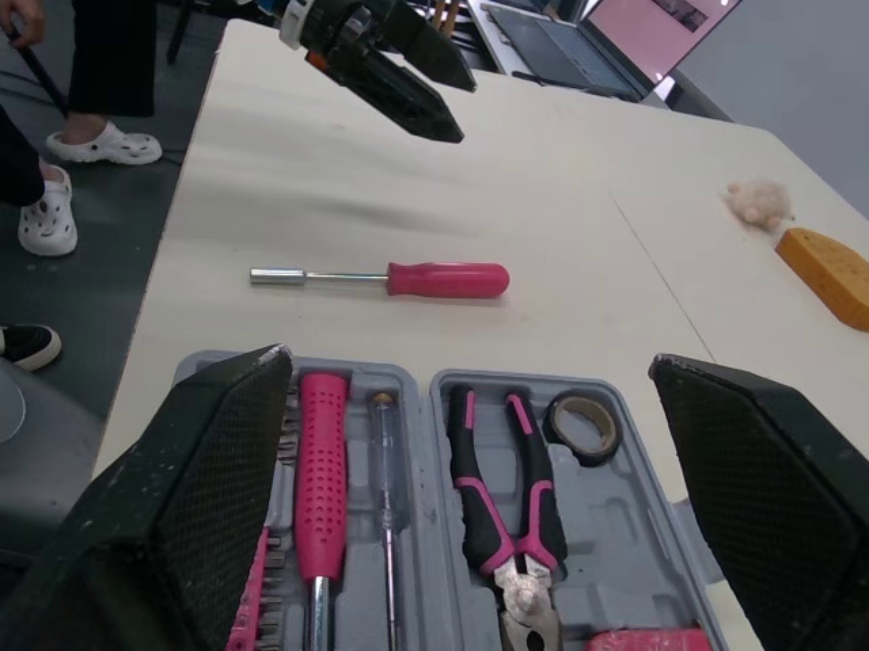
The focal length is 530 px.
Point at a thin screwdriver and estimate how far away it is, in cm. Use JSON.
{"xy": [429, 278], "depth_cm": 35.5}
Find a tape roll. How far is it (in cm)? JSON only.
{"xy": [572, 400], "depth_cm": 30.8}
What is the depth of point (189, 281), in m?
0.325
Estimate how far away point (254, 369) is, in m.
0.083
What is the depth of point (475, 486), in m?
0.253
